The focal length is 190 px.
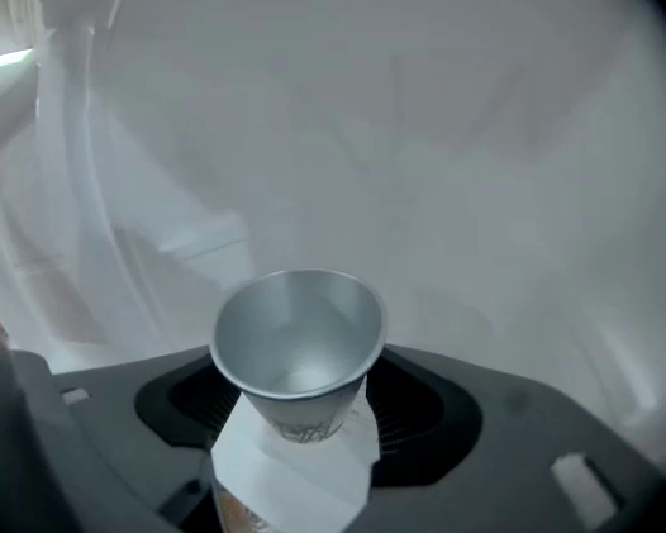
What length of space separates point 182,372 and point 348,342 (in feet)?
0.260

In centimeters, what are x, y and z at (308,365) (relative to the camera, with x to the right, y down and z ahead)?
(-1.4, 6.1, 11.0)

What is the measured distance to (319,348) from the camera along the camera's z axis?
0.354ft

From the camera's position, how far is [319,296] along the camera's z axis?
0.097 m

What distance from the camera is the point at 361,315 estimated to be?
93 mm

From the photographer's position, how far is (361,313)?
0.302 feet

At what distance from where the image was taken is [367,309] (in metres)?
0.087

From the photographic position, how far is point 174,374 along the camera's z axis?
45 mm

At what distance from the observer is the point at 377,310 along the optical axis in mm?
80

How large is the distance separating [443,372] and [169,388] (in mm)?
88

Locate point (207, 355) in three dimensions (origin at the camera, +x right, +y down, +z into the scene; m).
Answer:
(-0.047, 0.035, 0.061)

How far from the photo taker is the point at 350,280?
0.090 m

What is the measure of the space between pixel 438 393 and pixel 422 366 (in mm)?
12

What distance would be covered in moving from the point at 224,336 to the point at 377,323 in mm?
65

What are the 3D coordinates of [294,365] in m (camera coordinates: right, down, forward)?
(-0.022, 0.061, 0.109)

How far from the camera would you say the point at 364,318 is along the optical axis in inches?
3.59
